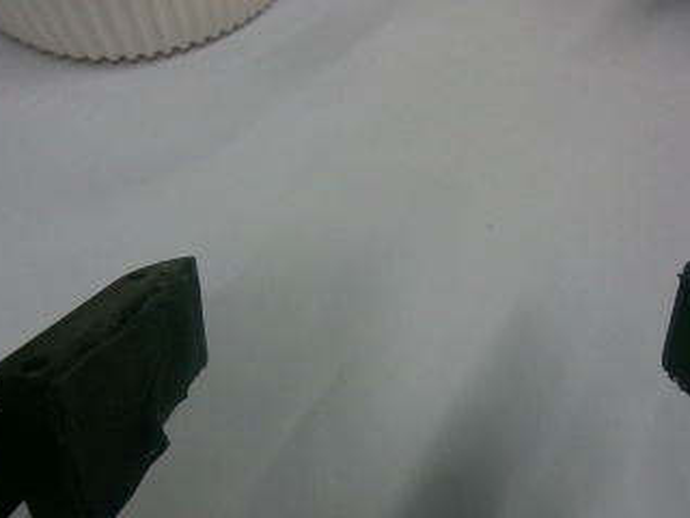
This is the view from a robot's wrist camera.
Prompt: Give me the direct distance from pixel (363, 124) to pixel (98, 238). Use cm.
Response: 10.6 cm

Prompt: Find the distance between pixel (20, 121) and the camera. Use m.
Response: 0.189 m

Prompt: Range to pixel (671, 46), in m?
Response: 0.236 m

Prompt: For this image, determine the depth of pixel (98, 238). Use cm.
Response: 16.1 cm

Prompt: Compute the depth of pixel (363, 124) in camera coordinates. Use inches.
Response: 7.7 in

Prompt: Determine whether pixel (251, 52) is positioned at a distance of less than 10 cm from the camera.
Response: Nope

